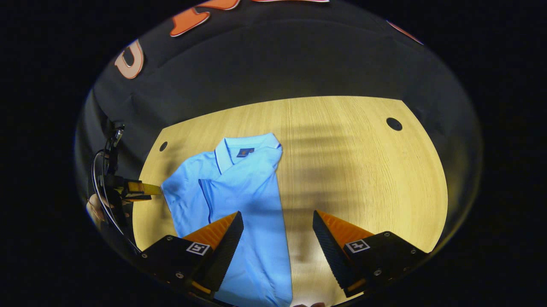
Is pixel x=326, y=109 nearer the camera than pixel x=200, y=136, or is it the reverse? pixel x=326, y=109
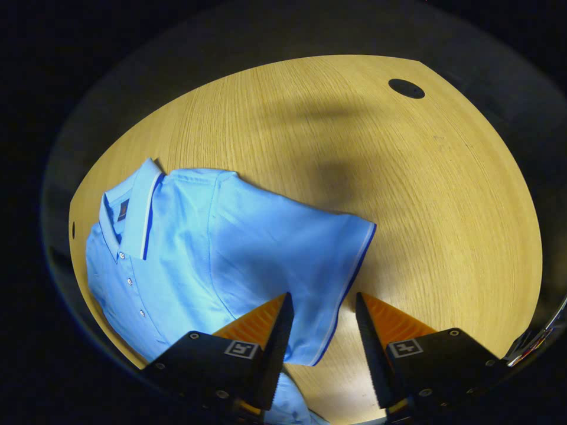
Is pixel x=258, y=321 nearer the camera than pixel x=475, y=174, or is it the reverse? pixel x=258, y=321
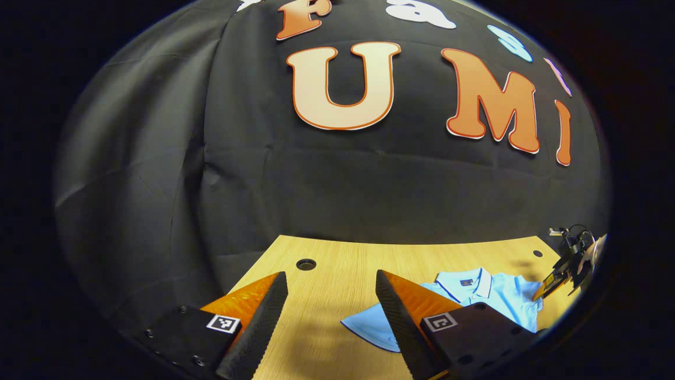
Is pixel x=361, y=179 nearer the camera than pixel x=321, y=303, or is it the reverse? pixel x=321, y=303
